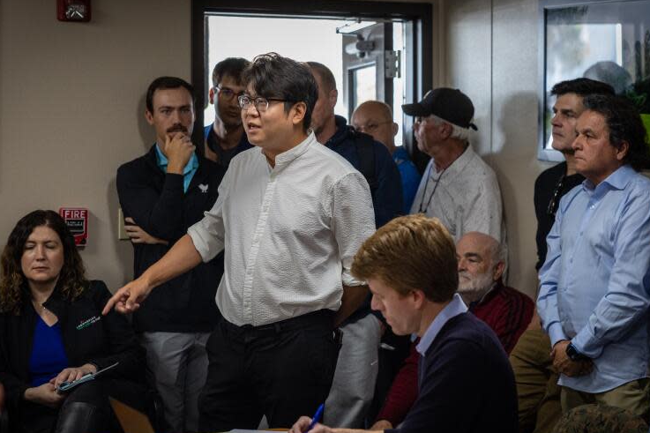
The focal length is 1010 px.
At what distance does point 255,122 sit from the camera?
301cm

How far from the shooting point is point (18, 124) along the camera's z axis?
4.41 m

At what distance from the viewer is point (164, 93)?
14.1 feet

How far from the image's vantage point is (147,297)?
4.14m

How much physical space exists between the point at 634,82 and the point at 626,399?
3.86 ft

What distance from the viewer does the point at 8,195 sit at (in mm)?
4400

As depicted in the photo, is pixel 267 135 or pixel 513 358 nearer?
pixel 267 135

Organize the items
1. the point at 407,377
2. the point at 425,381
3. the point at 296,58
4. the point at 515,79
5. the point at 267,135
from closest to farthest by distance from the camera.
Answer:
the point at 425,381 → the point at 267,135 → the point at 407,377 → the point at 515,79 → the point at 296,58

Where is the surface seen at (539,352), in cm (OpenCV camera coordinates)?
(79, 50, 374)

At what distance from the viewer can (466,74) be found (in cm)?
492

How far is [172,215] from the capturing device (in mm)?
3973

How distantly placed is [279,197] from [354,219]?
236 millimetres

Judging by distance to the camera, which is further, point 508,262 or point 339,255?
point 508,262

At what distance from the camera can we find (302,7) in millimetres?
4792

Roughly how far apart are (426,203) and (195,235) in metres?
1.61

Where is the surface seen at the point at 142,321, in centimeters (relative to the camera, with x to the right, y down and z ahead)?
(-75, 43, 415)

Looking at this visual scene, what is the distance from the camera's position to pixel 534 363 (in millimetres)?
3759

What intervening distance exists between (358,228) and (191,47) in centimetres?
194

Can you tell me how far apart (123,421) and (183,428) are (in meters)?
2.28

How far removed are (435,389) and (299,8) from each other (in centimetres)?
297

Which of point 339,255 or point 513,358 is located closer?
point 339,255

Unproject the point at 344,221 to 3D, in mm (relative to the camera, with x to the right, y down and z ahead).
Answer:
(58, 16, 3021)

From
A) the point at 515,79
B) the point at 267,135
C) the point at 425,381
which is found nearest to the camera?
the point at 425,381
